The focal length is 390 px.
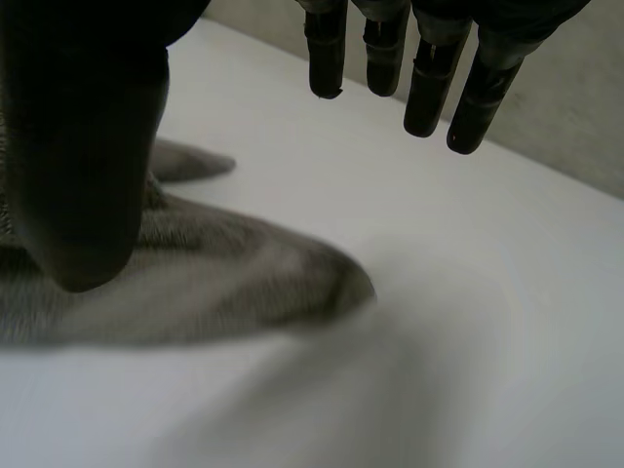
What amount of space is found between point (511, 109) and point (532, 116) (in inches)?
1.30

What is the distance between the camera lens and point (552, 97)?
21.86 inches

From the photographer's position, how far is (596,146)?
1.778ft

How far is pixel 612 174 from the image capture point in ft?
1.77

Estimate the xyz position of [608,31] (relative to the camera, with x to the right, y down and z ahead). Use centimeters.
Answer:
(38.8, -25.7, 49.3)

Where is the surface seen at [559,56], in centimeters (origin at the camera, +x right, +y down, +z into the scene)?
(35.2, -24.5, 53.4)

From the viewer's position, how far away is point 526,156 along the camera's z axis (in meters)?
0.60

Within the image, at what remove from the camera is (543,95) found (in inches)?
22.10

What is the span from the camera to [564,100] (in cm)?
54.7

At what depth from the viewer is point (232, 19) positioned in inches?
35.90

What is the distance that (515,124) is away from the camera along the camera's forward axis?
59.8 centimetres

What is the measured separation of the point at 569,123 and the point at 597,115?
1.27 inches

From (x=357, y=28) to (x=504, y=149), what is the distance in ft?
1.15

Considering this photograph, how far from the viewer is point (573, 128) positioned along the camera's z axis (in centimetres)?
55.1

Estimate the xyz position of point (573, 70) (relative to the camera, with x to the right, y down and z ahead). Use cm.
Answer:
(36.9, -22.3, 52.9)

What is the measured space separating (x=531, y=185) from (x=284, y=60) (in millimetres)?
513
